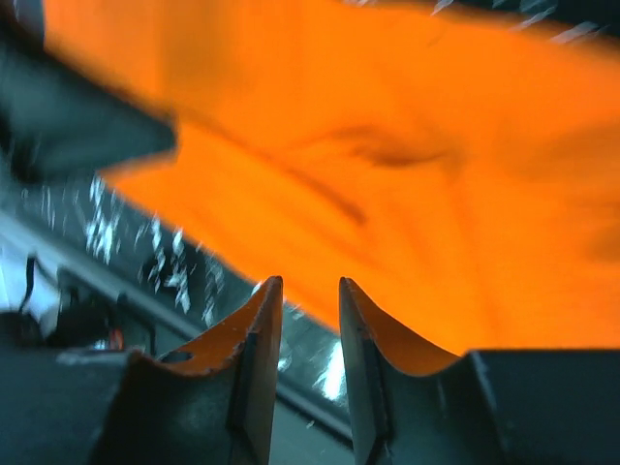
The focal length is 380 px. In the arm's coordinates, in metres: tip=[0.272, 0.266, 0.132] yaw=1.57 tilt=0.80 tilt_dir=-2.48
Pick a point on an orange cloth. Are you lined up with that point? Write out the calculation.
Orange cloth: at (417, 154)
Going straight down, the gripper lands at: (405, 227)
Error right in the image ≈ 0.007 m
Error up in the image ≈ 0.045 m
Image right, in the arm's axes = (cos(yaw), sin(yaw)) = (cos(1.57), sin(1.57)) = (0.001, 1.000)
Image up, in the arm's axes = (-sin(yaw), cos(yaw)) = (-1.000, 0.001)
Move = error right × image right + error up × image up = 0.007 × (0.001, 1.000) + 0.045 × (-1.000, 0.001) = (-0.045, 0.007) m
New position = tip + move = (0.272, 0.266) + (-0.045, 0.007) = (0.227, 0.273) m
Distance to move = √((-0.045)² + 0.007²) = 0.046 m
Lined up (within 0.02 m)? 0.046 ≥ 0.02, so no
